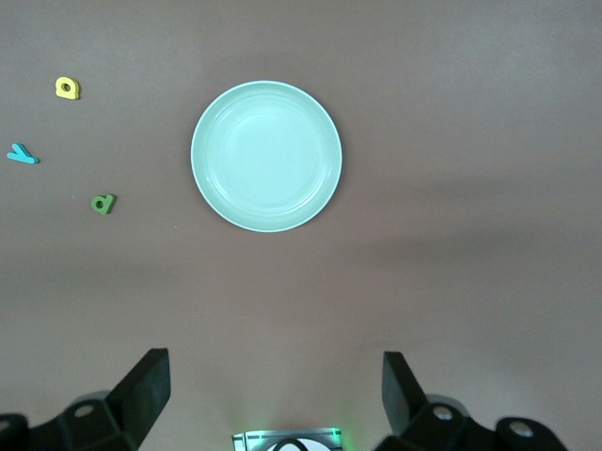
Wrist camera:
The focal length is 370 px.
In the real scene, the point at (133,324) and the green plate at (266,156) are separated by 13.7 inches, point to point.
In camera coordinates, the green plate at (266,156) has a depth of 19.6 inches.
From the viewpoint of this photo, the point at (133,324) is 22.9 inches away.
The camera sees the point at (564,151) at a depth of 20.0 inches.
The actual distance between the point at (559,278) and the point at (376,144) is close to 14.5 inches.
